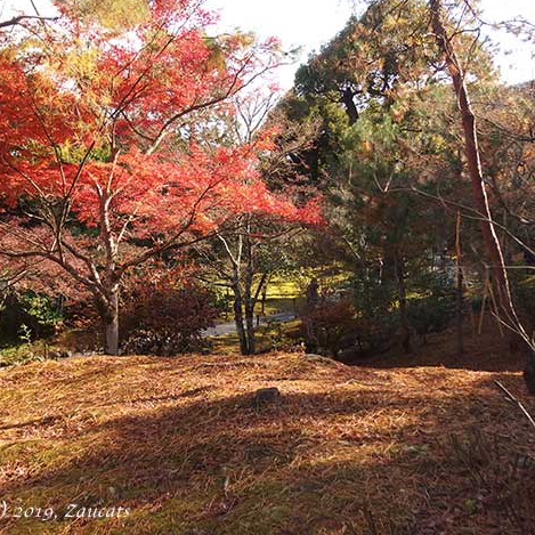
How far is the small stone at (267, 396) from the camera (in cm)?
282.8
